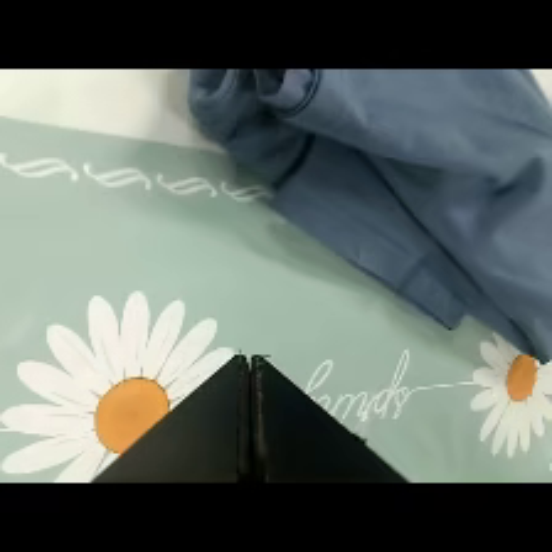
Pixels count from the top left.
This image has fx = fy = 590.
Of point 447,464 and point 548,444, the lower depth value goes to point 447,464.
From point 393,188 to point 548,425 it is 0.265 m.
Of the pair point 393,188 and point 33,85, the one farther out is point 393,188.
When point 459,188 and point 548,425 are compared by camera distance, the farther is point 548,425.
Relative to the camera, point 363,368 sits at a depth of 0.360 m.
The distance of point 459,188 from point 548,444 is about 0.266 m.
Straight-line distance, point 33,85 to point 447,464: 0.349 m.
